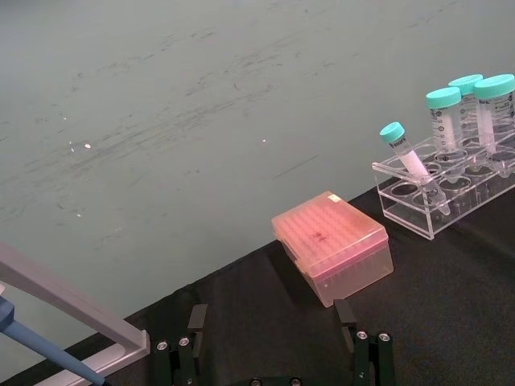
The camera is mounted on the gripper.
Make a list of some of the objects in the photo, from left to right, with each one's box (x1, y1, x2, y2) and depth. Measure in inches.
1. white plastic stand: [0, 243, 150, 386]; 13.2 in
2. pink pipette tip box: [272, 191, 393, 307]; 11.6 in

